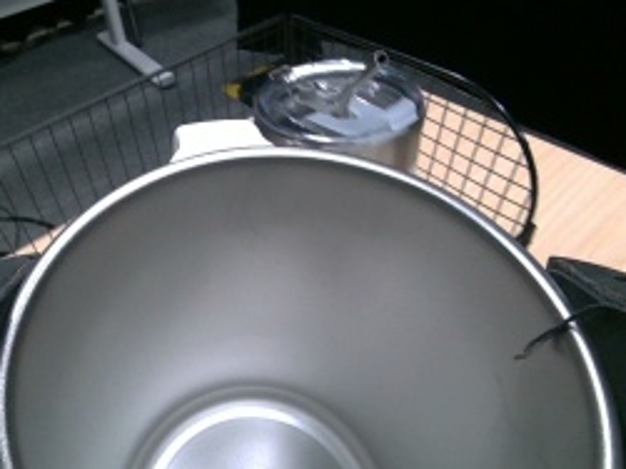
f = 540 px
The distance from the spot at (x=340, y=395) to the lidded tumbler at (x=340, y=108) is eighteen centimetres.
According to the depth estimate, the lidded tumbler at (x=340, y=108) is twenty-seven centimetres from the camera.
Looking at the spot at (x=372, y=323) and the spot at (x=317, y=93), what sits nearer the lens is the spot at (x=372, y=323).
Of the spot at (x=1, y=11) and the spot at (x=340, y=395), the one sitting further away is the spot at (x=1, y=11).
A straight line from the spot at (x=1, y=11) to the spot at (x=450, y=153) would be one hundred seventy-six centimetres long.
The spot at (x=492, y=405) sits nine centimetres from the camera.
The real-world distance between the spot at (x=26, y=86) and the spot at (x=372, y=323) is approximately two hundred ten centimetres.
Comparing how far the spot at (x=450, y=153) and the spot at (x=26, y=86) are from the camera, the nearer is the spot at (x=450, y=153).
